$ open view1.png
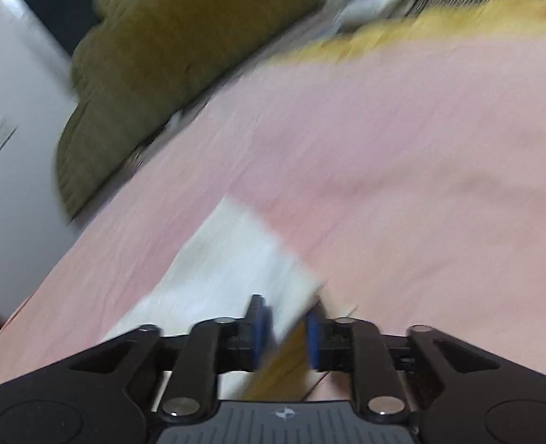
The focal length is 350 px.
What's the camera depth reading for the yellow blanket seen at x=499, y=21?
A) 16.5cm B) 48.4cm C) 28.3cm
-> C)
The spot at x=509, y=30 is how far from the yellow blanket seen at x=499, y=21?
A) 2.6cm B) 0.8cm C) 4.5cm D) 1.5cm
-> C)
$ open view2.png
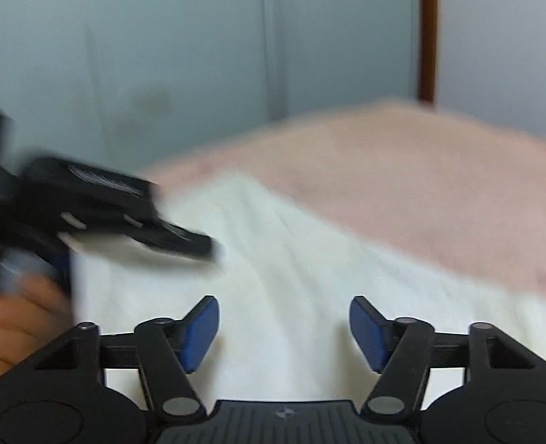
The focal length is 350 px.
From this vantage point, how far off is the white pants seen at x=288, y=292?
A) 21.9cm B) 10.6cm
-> A)
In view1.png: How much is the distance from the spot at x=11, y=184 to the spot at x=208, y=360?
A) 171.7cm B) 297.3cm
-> A)
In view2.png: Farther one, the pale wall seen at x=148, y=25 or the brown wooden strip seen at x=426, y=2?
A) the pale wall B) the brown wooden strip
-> B)
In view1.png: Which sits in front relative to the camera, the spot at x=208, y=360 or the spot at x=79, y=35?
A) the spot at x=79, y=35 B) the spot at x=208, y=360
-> B)
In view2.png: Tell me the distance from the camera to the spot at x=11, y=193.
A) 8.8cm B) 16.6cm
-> B)
